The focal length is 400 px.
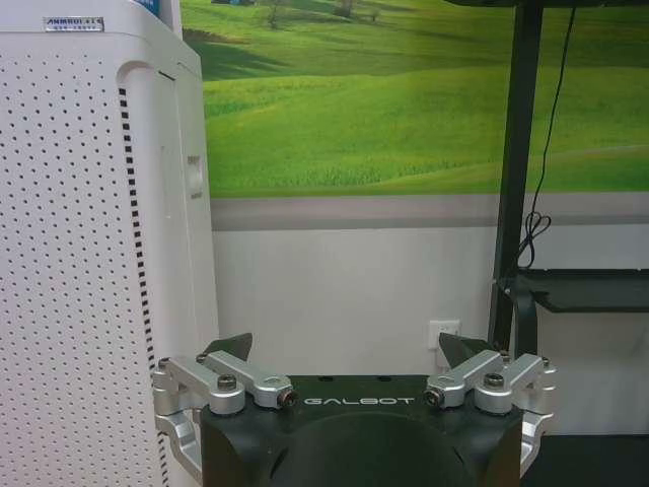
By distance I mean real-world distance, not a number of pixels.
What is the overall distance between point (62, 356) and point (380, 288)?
72.8cm

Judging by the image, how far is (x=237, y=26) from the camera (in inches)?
36.42

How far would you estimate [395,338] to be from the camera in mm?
1106

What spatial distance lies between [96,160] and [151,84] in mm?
122

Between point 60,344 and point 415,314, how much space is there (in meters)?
0.814

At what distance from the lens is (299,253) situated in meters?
1.048

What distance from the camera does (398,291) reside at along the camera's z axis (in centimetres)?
107.5

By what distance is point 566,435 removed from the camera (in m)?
1.156

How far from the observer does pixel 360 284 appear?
1.070 metres

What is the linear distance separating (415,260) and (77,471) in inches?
32.40

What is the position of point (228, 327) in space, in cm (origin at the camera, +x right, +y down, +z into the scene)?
(-26.5, 21.4, 109.5)

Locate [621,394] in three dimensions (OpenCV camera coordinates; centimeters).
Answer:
(85.7, 42.1, 115.0)

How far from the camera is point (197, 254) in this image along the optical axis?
0.712 m

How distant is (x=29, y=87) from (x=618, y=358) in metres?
1.446

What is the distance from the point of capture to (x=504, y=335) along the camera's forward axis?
3.130 feet

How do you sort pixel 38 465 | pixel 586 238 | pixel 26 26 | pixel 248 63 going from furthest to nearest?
1. pixel 586 238
2. pixel 248 63
3. pixel 38 465
4. pixel 26 26

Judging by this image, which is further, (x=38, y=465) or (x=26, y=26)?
(x=38, y=465)

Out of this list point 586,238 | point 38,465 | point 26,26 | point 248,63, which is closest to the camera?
point 26,26

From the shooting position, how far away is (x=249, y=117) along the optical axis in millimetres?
970

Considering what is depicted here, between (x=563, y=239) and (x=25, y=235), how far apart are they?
1151mm

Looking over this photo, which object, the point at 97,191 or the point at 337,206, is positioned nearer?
the point at 97,191

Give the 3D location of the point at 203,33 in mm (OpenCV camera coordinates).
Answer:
(-285, -501, 927)

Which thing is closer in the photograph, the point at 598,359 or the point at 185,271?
the point at 185,271
